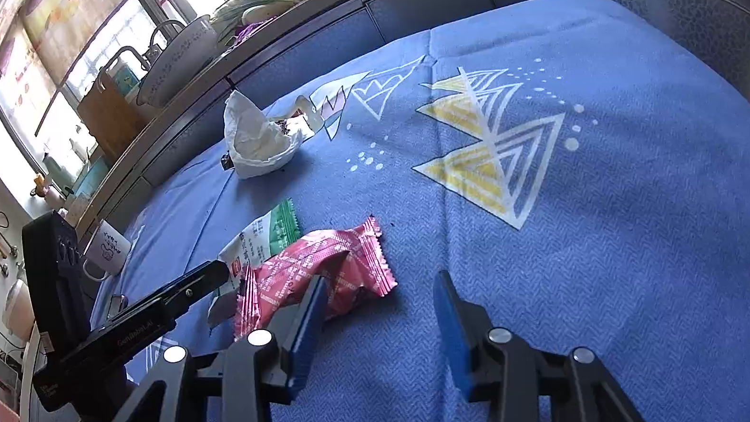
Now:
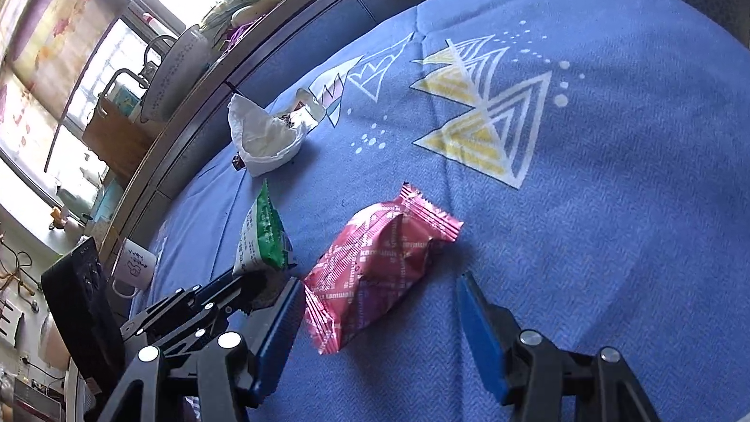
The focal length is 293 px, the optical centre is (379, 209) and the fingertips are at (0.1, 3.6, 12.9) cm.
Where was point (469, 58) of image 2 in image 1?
[481, 89]
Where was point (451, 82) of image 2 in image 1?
[460, 111]
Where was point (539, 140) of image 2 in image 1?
[545, 182]
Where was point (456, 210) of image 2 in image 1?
[452, 243]
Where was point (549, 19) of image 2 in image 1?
[566, 60]
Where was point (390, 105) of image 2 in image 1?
[393, 125]
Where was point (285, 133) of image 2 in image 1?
[279, 139]
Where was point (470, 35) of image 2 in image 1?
[483, 66]
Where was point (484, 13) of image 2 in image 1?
[500, 46]
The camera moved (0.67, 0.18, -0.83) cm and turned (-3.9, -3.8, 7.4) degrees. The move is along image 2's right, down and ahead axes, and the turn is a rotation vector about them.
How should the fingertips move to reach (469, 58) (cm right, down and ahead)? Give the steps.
In image 1: (481, 89)
Lens distortion: too large to triangulate
Depth by eye ≈ 17.5 cm
Right of the camera ≈ 6.2 cm
Down from the camera ≈ -10.3 cm
From the fingertips = (right, down, depth) − fingertips = (6.2, -10.3, 17.5) − (0.1, 3.6, 12.9) = (6.1, -13.9, 4.6) cm
Between the fingers? no
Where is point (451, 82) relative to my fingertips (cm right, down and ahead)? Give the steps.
In image 1: (460, 111)
Lens distortion: too large to triangulate
Depth by eye ≈ 17.4 cm
Right of the camera ≈ 4.7 cm
Down from the camera ≈ -8.3 cm
From the fingertips = (right, down, depth) − fingertips = (4.7, -8.3, 17.4) − (0.1, 3.6, 12.9) = (4.6, -11.9, 4.5) cm
Between the fingers? no
